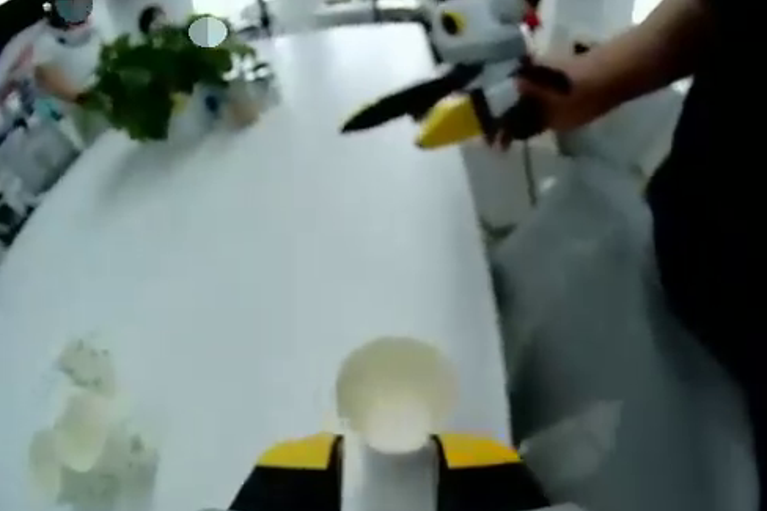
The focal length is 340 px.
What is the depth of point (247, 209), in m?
0.436
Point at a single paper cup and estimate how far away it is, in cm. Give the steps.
Location: (396, 397)
Edges: (356, 433), (434, 347)
Size in the image = √((434 − 356)² + (433 − 347)²) = 116 px
Physical size ≈ 6.8 cm
Depth = focal length × physical size / size in the image = 340 × 6.8 / 116 = 19.9 cm
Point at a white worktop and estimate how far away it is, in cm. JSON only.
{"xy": [233, 238], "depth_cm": 40.4}
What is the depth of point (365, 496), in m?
0.228
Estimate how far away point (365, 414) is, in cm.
18.3
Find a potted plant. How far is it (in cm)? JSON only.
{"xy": [156, 73], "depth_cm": 40.1}
